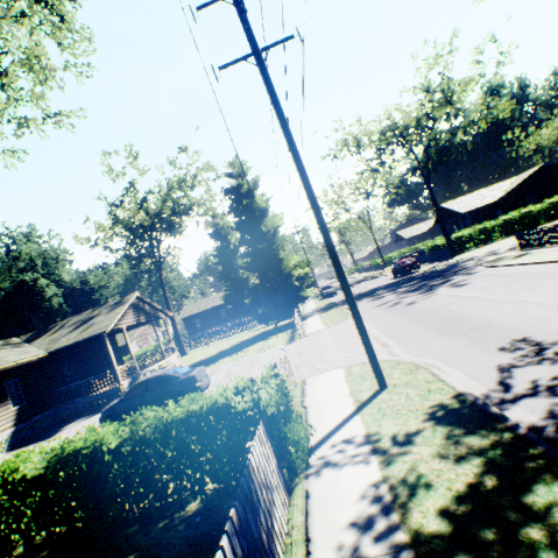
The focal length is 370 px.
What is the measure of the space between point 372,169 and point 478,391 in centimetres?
4632

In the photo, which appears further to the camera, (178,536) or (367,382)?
(367,382)

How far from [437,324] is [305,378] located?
5307 millimetres

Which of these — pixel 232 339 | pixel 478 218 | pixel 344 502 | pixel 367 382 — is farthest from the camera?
pixel 478 218

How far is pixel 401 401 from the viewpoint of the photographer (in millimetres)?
7969

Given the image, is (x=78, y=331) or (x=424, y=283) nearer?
(x=78, y=331)

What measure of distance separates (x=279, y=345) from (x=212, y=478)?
16.6m

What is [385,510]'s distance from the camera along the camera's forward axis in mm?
4753

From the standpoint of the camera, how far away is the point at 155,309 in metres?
30.8

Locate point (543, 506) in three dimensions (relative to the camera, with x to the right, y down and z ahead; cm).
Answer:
(270, 235, 409)

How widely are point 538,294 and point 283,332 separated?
1781 cm

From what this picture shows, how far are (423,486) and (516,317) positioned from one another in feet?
27.5

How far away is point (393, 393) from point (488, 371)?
6.59 ft

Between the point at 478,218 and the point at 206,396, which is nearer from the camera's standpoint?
the point at 206,396

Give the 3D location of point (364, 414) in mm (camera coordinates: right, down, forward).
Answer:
(1730, 2823, 7933)

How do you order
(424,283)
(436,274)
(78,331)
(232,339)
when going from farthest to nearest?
(232,339) > (436,274) > (424,283) > (78,331)

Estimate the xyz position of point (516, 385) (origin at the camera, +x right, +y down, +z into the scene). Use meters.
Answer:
(4.33, 1.96, 7.29)

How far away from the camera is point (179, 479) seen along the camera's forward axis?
631 centimetres

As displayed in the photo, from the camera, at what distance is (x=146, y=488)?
6.30 meters

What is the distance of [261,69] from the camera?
925 centimetres

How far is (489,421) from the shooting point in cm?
609

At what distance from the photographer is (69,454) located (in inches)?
252

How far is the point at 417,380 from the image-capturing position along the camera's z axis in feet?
29.1
